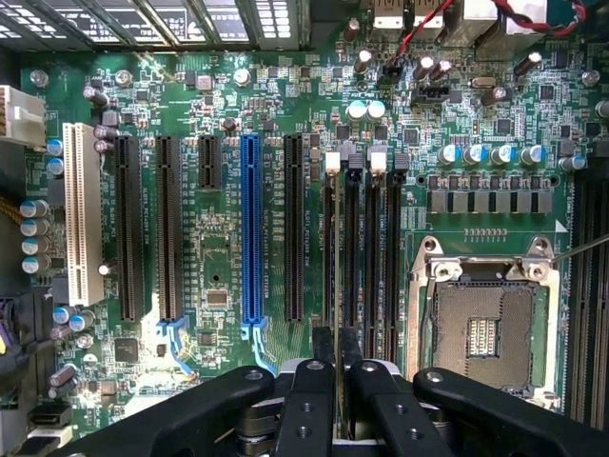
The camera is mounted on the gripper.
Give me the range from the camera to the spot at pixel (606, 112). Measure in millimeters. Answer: 180 mm
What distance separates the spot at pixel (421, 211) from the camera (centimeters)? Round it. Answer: 18 cm
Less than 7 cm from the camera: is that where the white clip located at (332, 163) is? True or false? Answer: False
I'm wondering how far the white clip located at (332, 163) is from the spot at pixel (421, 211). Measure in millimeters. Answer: 53 mm
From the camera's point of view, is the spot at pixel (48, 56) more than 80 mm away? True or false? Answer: True
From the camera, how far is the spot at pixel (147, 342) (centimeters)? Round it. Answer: 19 cm
